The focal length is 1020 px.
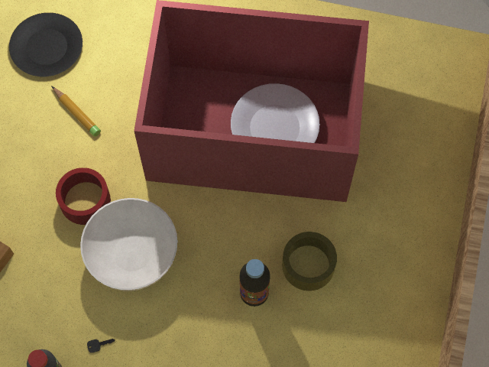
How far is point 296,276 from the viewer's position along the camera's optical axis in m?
1.797

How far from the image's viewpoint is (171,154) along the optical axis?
70.49 inches

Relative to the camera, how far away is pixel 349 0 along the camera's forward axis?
10.039 ft

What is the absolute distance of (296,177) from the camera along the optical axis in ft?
5.964

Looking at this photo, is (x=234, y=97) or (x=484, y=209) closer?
(x=484, y=209)

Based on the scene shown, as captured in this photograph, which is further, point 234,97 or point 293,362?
point 234,97

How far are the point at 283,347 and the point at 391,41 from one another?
2.166 feet

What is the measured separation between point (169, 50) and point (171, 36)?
5.7 cm

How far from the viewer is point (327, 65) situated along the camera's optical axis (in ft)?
6.349

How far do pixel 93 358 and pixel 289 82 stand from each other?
65.1 cm

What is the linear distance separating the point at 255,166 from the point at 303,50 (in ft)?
0.840

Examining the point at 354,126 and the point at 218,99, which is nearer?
the point at 354,126

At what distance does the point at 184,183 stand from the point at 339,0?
133.6 cm

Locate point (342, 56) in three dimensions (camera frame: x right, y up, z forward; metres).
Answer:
(0.184, 0.237, 1.899)

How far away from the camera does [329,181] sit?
5.971ft

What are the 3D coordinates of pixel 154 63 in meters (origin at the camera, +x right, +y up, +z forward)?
(-0.158, 0.211, 1.789)

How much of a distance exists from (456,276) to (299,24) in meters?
0.527

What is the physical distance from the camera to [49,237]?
187.6 cm

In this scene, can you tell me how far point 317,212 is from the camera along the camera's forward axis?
1.894m

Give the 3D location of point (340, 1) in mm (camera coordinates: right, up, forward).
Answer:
(289, 549, 3059)

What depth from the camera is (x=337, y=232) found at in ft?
6.165
